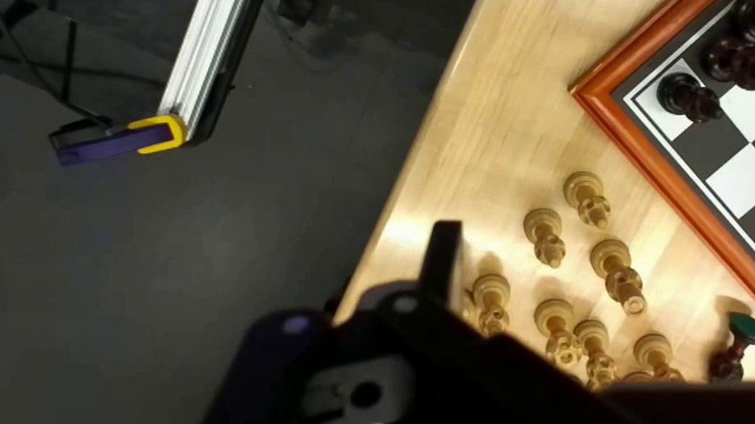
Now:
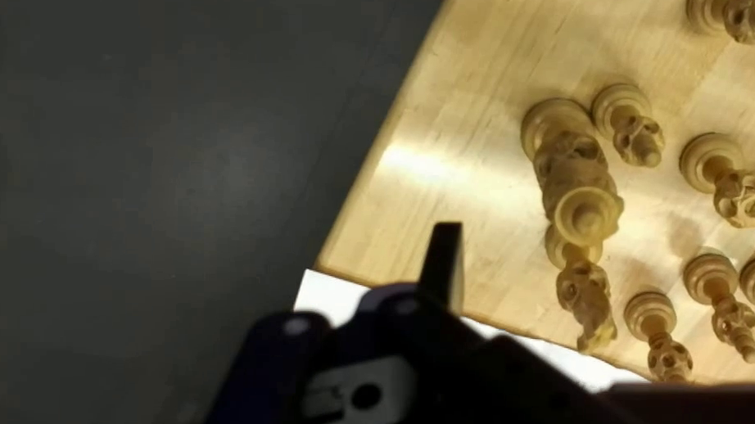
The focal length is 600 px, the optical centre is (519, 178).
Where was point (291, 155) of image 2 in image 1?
[272, 254]
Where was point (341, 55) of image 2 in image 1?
[314, 164]
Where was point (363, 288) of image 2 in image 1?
hidden
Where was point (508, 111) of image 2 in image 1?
hidden
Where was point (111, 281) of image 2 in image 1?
[103, 383]
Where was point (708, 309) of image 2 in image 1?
hidden
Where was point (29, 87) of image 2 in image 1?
[29, 210]
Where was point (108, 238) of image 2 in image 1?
[100, 342]
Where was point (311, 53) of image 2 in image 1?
[287, 164]
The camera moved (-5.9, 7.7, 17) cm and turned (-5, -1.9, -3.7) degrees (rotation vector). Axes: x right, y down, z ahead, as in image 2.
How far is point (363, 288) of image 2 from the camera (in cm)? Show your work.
In image 1: hidden, so can't triangulate
Estimated depth ≈ 32.8 cm
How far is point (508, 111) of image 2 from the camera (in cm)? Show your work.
In image 1: hidden, so can't triangulate
Estimated depth ≈ 29.5 cm
